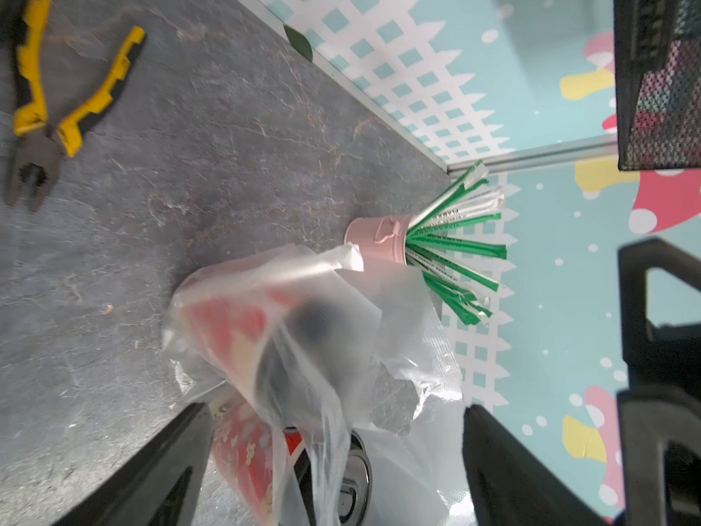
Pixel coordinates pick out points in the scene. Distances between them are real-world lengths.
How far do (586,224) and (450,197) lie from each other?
1.499 ft

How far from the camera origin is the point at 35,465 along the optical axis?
21.6 centimetres

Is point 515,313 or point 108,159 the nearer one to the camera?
point 108,159

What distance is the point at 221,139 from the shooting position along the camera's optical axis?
318mm

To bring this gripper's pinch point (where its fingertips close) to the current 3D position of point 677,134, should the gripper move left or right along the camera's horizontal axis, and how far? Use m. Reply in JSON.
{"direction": "right", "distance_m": 0.358}

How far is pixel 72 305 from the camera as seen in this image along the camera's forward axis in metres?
0.23

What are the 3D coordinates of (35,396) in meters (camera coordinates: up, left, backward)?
(-0.097, 0.245, -0.214)

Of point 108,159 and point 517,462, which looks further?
point 108,159

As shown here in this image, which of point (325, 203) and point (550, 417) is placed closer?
point (325, 203)

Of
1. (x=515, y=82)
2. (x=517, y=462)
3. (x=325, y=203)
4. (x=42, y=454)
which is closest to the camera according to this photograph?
(x=517, y=462)

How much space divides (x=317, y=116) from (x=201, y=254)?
255 mm

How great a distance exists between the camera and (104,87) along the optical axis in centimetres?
22.9

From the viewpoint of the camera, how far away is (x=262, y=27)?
1.162 feet

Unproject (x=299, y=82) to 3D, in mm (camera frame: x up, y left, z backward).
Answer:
(235, 72, -398)

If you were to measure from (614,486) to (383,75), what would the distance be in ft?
2.70

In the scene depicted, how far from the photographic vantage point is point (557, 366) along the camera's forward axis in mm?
669

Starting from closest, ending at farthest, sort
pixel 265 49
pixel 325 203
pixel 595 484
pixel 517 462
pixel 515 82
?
pixel 517 462 → pixel 265 49 → pixel 325 203 → pixel 515 82 → pixel 595 484

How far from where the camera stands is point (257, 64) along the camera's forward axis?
13.72 inches

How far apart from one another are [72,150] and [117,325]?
0.460 ft

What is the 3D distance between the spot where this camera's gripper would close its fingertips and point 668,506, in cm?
12.1

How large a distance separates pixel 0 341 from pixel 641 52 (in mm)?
467

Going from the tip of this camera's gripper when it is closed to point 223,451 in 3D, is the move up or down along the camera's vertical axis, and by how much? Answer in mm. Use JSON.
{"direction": "down", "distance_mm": 119}

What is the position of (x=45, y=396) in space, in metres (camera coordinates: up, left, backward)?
(-0.099, 0.241, -0.219)

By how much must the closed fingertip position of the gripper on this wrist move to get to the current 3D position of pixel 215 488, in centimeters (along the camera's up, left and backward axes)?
(-19.2, 14.8, -23.3)

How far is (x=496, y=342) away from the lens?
0.75 m

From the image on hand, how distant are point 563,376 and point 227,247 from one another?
0.72 meters

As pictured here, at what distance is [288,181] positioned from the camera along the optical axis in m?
0.39
